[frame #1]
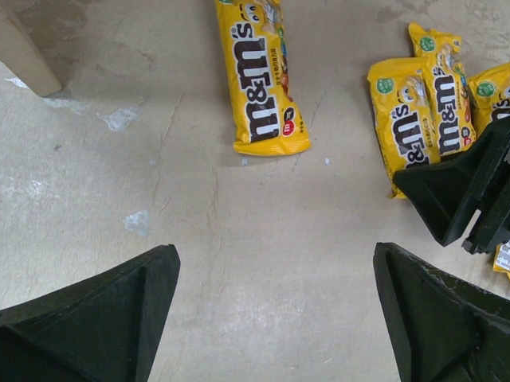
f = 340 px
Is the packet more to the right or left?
right

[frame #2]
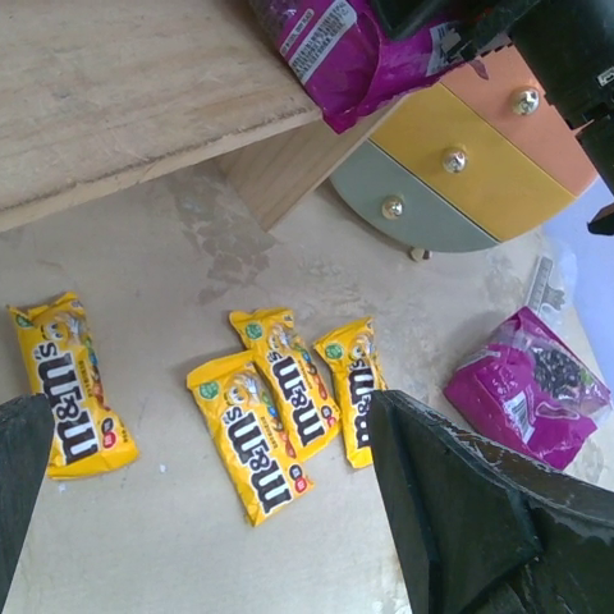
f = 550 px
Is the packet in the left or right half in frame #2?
left

